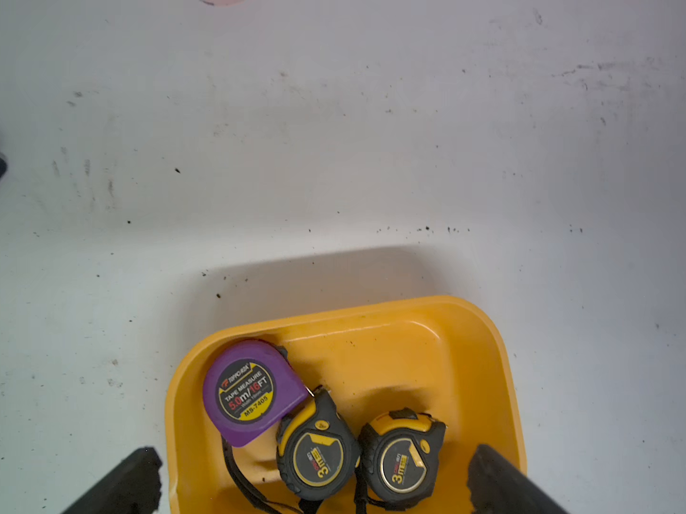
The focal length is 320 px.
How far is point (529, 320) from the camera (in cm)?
31.4
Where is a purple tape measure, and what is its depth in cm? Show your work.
Position in the image: (255, 388)
Edge pixels: (222, 352), (273, 425)
Span in pixels = sqrt((273 - 222)^2 + (425 - 352)^2) = 89 px
Physical span: about 6.4 cm
Distance from the camera = focal length * physical span / span in pixels = 320 * 6.4 / 89 = 23.0 cm
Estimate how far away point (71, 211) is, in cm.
27.3
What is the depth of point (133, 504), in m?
0.08
